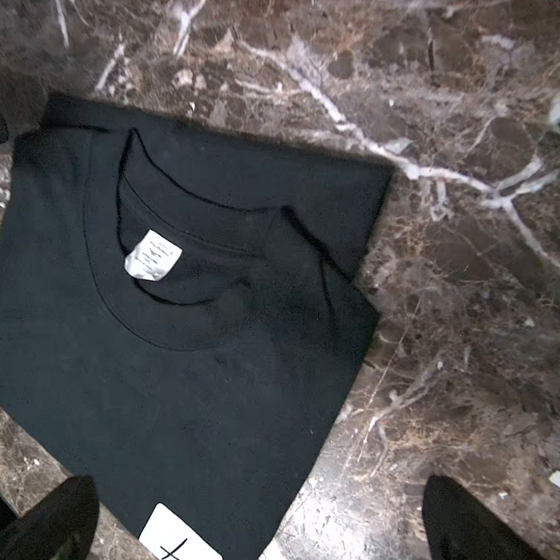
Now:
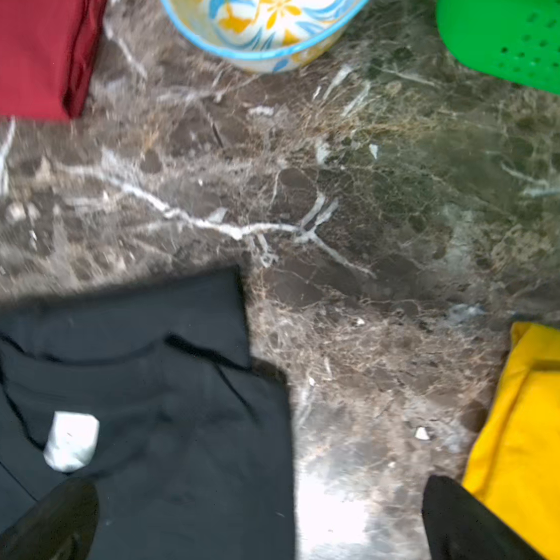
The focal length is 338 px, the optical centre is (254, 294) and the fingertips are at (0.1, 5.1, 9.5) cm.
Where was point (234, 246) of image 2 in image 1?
[404, 185]
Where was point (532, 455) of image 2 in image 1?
out of view
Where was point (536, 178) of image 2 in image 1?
out of view
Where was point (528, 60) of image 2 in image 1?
out of view
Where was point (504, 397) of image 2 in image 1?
out of view
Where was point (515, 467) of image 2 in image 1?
out of view
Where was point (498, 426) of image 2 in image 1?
out of view
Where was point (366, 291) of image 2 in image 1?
[552, 291]
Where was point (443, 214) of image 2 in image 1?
out of view
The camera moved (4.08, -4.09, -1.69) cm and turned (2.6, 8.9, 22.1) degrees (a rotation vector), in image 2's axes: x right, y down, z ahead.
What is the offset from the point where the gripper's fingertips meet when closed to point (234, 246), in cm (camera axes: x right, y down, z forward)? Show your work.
In image 1: (404, 185)
Lens distortion: small
Corrected for the turn = (404, 185) rotated by (-2.6, -8.9, -22.1) degrees = (299, 170)
Disparity in y = 170 - 246 = -76 px
Pixels from centre = 170 - 294 = -124 px
Depth = (focal length * move down - pixels from centre * move ahead) / disparity = (338 * (-4.09) - (-124) * (-1.69)) / (-76) = (-1382.42 - 209.56) / (-76) = -1591.98 / (-76) = 20.9 cm
Right of the camera ≈ -1.2 cm
Down from the camera ≈ -2.8 cm
Offset = (right, down, depth) - fingertips = (-1.2, -2.8, 20.9) - (0.1, 5.1, 9.5) = (-1.3, -7.9, 11.4) cm
Between the fingers? no
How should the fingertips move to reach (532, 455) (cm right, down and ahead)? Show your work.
In image 1: out of view, so can't triangulate
Depth by eye ≈ 16.9 cm
Right of the camera ≈ 13.9 cm
Down from the camera ≈ 7.5 cm
Offset = (right, down, depth) - fingertips = (13.9, 7.5, 16.9) - (0.1, 5.1, 9.5) = (13.8, 2.4, 7.4) cm
Between the fingers? no
